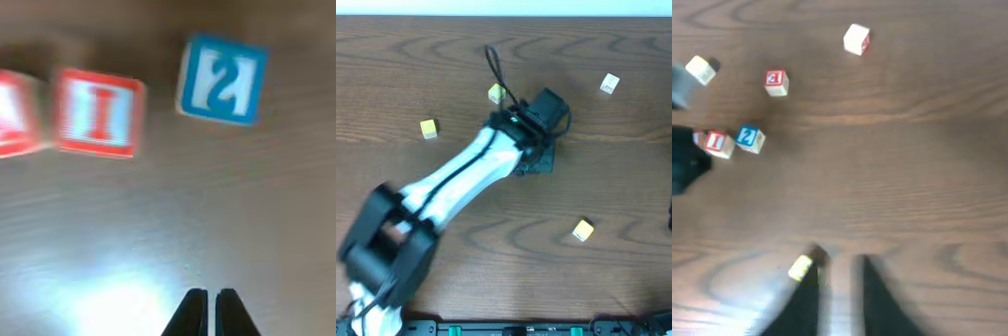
In camera coordinates, the spot at pixel x=284, y=56 has a depth of seventeen centimetres.
From the lens, the spot at pixel x=157, y=189 is about eighteen centimetres away.
The camera's distance to the spot at pixel x=233, y=142 is greater than its distance to the spot at pixel x=83, y=71 by four centimetres.
From the spot at pixel x=284, y=56 to the spot at pixel x=83, y=71 it is nine centimetres.
Seen from the camera, the spot at pixel x=155, y=240 lies at a depth of eighteen centimetres.
